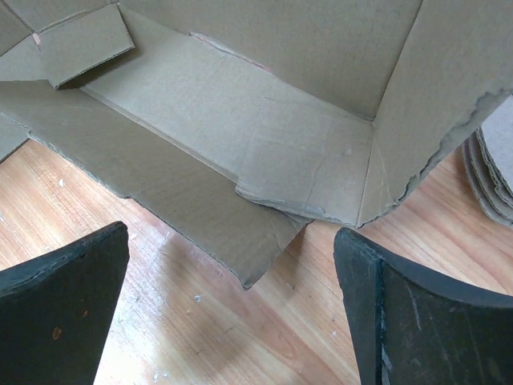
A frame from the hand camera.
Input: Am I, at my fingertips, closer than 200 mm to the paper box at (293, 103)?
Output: yes
